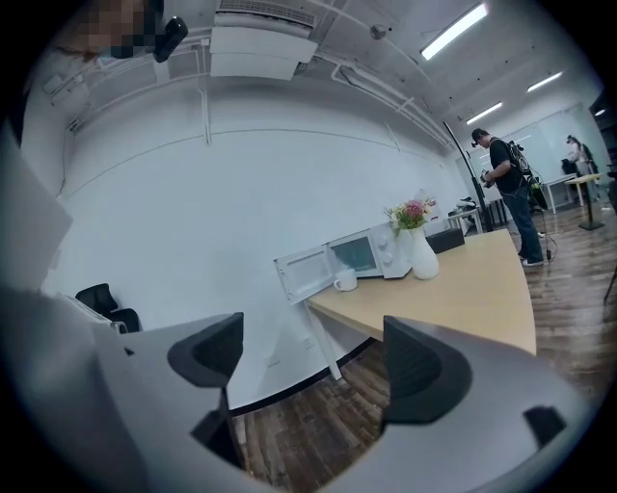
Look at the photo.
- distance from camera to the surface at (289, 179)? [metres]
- 1.120 m
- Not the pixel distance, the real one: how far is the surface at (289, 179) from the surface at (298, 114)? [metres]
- 0.946 m
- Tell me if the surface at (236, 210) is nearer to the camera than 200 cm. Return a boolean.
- true
